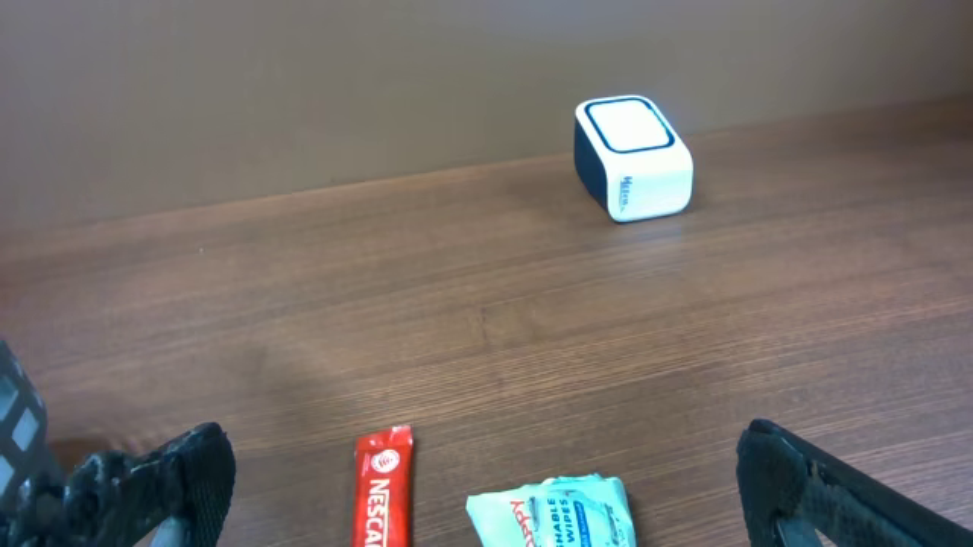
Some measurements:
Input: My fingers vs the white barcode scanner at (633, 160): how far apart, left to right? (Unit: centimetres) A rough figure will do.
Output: right by 13
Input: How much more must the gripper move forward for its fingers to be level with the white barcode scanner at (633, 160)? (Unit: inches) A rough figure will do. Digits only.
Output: 15
